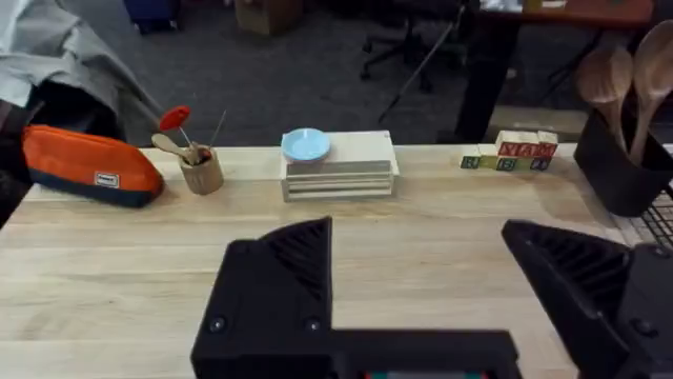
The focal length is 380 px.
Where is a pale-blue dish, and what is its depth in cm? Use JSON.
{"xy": [306, 144], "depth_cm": 62.4}
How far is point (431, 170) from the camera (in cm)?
68.0
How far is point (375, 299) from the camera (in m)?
0.507
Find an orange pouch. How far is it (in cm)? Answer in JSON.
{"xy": [90, 166], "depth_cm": 59.5}
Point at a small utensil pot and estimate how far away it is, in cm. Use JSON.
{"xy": [200, 167], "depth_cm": 60.2}
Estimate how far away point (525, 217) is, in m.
0.603
